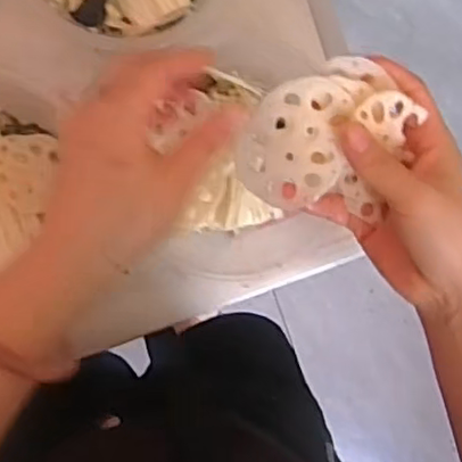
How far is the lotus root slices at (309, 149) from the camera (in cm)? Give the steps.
Edge pixels: (371, 59), (285, 214)
True size ≈ 10.3 cm
Size in the image = √((371 − 285)² + (214 − 59)²) = 177 px
Focal length ≈ 700 px
Distance from the camera = focal length × true size / size in the image = 700 × 10.3 / 177 = 40.7 cm
